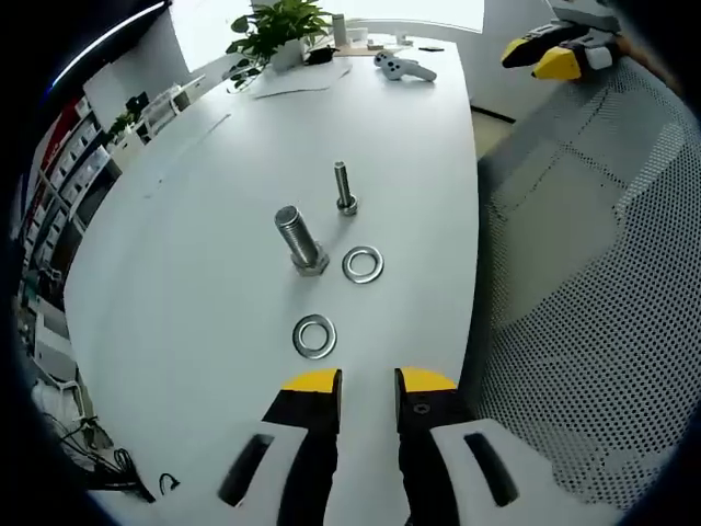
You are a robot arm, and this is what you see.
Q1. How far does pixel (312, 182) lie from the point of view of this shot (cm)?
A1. Depth: 25.9 cm.

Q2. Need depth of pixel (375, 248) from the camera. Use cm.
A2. That's 21.0 cm.

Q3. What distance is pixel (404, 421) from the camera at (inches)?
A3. 2.5 in.

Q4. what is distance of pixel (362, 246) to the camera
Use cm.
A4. Estimated at 21.2 cm.

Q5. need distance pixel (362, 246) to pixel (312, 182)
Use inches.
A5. Best guess: 4.4 in.

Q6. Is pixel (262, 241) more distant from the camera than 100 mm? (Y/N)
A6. Y

